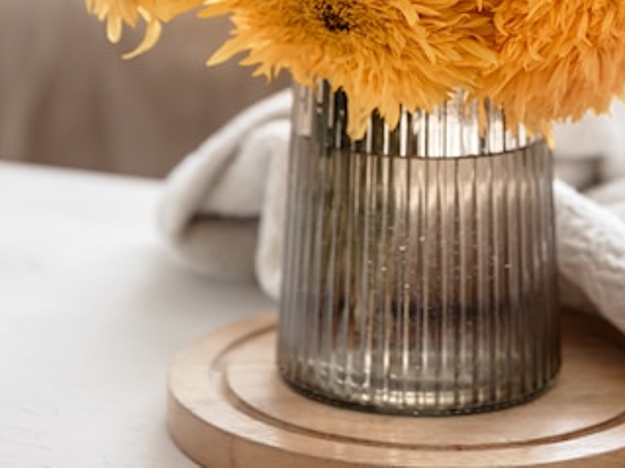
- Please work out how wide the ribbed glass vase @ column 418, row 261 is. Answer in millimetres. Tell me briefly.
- The width across the ribbed glass vase @ column 418, row 261 works out to 130 millimetres.
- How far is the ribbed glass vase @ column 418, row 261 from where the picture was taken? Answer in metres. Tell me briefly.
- The ribbed glass vase @ column 418, row 261 has a depth from the camera of 1.176 metres.
